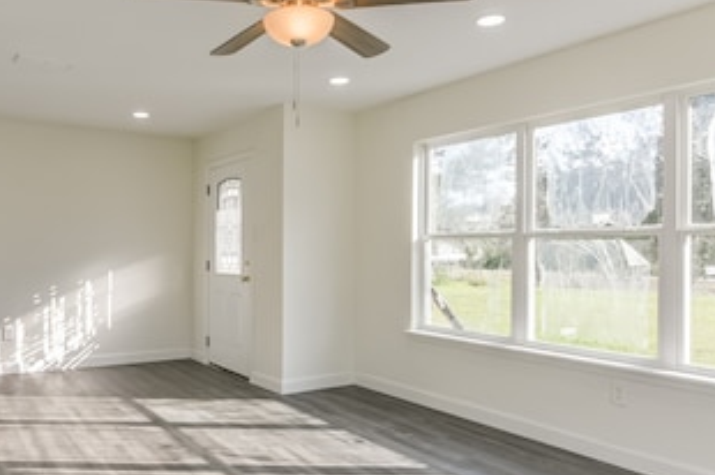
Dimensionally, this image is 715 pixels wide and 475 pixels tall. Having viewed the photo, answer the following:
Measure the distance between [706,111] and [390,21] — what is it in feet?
5.79

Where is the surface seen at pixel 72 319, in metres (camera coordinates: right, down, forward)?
(-2.95, 0.85, 6.31)

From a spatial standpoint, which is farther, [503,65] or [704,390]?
[503,65]

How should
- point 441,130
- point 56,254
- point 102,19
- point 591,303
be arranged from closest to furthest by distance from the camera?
point 102,19 → point 591,303 → point 441,130 → point 56,254

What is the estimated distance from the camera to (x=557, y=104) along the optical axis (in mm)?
4397

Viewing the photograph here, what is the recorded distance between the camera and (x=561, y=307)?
4.51 meters

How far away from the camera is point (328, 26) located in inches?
104

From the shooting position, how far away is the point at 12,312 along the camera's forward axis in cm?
593

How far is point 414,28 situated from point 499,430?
2752mm

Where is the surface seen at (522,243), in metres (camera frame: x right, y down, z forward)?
(1.11, 0.05, 4.74)

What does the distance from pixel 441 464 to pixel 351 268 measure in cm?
247

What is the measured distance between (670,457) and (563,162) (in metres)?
1.89

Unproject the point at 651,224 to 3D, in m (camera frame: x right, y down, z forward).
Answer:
(1.66, -0.07, 4.03)

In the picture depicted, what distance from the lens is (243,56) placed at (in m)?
4.20

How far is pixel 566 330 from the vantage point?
14.6ft

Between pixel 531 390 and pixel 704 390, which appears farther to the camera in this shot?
pixel 531 390

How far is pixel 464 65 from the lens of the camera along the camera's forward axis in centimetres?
465

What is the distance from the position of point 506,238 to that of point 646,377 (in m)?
1.38

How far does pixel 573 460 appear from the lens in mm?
4060

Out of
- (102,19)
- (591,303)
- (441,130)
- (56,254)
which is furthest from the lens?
(56,254)

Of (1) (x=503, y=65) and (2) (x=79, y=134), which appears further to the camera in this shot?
(2) (x=79, y=134)

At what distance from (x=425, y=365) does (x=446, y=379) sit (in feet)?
0.79

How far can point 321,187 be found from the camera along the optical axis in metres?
5.85
